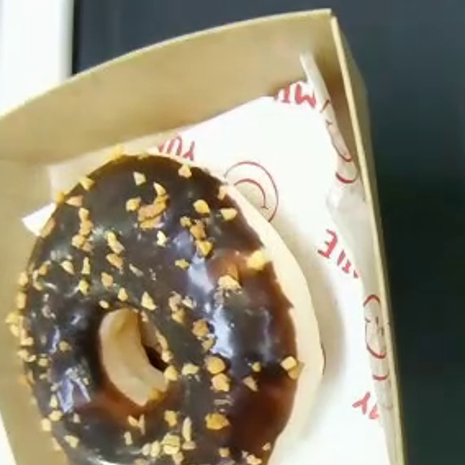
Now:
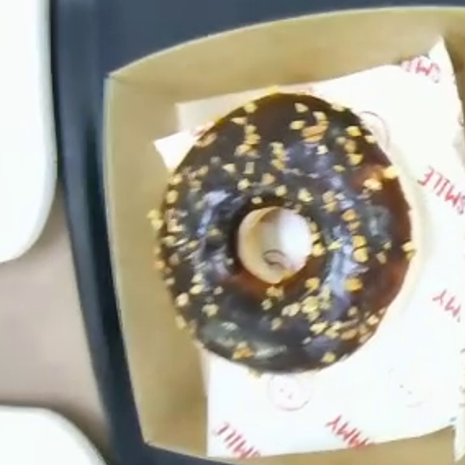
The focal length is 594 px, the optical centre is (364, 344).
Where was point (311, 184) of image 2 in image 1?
moved
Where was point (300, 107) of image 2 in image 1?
moved
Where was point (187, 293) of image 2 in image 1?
moved
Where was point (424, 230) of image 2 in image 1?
moved
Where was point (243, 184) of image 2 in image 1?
moved
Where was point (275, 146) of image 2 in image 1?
moved
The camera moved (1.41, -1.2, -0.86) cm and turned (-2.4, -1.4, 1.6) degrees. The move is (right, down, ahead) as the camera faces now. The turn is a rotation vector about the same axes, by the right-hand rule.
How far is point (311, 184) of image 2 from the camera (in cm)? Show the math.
In image 1: it moved, so can't triangulate
Estimated depth ≈ 17.3 cm
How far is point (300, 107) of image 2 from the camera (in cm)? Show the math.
In image 1: it moved, so can't triangulate
Estimated depth ≈ 17.2 cm
